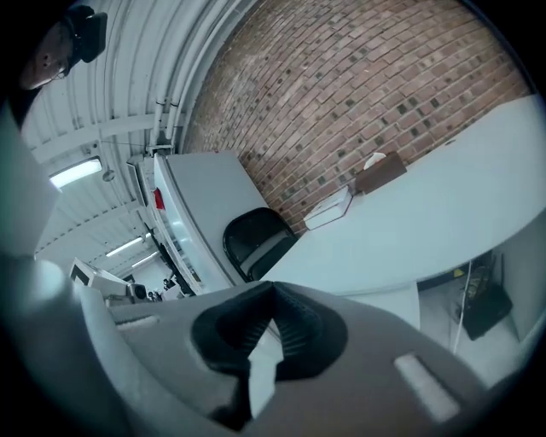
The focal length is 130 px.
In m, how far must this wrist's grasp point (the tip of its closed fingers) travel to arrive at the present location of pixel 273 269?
0.323

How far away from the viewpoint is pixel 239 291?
83 mm

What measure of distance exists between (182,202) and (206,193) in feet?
0.463

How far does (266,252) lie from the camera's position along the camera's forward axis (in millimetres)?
704

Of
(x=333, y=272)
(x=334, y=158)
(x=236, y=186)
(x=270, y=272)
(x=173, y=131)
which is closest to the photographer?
(x=333, y=272)

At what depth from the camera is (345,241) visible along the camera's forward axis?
0.287 meters

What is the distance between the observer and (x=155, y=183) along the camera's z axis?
68.9cm

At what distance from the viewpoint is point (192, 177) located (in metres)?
0.635

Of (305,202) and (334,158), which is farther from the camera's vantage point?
(305,202)

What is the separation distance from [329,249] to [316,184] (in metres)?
0.535

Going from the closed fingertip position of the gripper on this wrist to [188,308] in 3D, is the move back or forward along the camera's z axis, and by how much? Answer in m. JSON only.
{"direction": "back", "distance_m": 0.058}

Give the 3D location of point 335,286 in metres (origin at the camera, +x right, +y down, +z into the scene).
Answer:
(0.097, 0.105, 0.178)

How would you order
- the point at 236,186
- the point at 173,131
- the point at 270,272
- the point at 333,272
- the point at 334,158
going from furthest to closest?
the point at 173,131
the point at 236,186
the point at 334,158
the point at 270,272
the point at 333,272

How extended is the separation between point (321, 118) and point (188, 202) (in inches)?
32.41

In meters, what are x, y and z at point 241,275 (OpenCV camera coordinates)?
(-0.151, 0.261, 0.564)

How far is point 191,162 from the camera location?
2.182 feet

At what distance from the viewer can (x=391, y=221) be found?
21.9 cm

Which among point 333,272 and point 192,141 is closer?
point 333,272

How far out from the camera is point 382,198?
34.5 cm

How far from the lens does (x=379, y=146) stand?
0.470m

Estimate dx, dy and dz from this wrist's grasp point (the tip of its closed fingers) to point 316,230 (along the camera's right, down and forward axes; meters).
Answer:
(0.186, -0.008, 0.409)

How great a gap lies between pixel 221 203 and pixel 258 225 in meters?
0.242

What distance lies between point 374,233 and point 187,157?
3.103ft

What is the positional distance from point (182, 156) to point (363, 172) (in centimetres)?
96.0

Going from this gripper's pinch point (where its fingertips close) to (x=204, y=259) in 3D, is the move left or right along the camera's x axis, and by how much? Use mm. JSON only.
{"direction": "left", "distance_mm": 309}

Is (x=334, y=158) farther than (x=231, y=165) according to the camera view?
No

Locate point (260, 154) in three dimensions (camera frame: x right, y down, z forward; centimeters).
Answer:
(-9.5, -47.5, 89.2)
